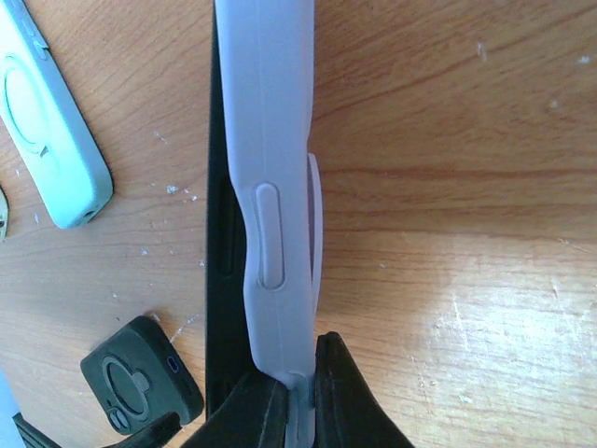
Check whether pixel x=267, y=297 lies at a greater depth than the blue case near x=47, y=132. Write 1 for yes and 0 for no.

0

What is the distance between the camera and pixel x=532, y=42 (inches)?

The camera is 3.3in from pixel x=532, y=42.

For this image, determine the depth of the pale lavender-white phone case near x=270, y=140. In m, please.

The pale lavender-white phone case near x=270, y=140 sits about 0.053m away.

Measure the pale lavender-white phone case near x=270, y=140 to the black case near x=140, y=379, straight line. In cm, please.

25.0cm or so.

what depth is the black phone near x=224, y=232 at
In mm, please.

Close to 67mm.

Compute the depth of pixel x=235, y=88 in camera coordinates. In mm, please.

About 51mm.

